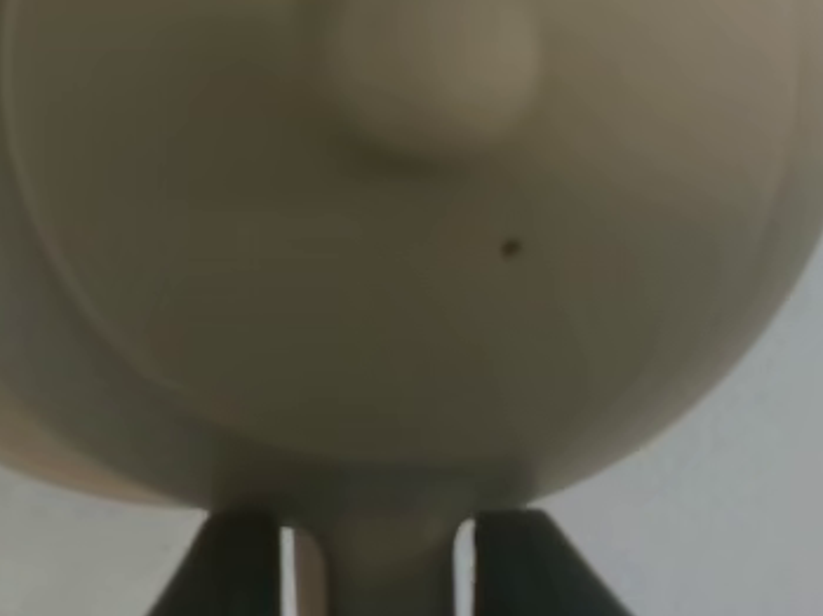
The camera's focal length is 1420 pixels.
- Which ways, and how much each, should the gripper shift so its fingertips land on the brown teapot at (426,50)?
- Right 0.2 centimeters, up 4.4 centimeters, forward 0.3 centimeters.
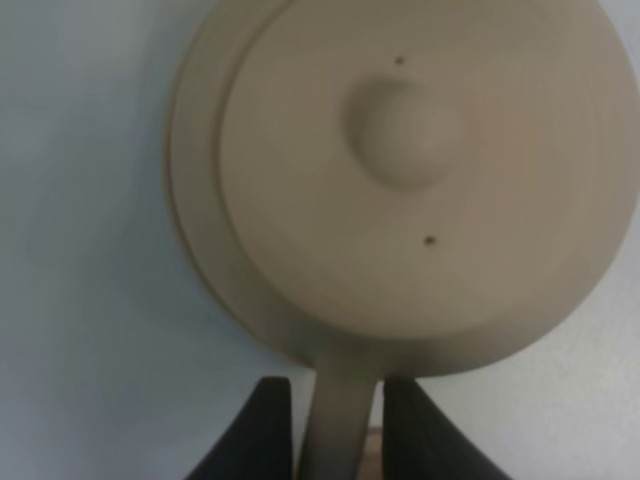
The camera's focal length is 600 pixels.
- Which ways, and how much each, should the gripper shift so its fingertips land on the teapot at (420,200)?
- Right 1.9 centimeters, up 3.1 centimeters, forward 3.1 centimeters.
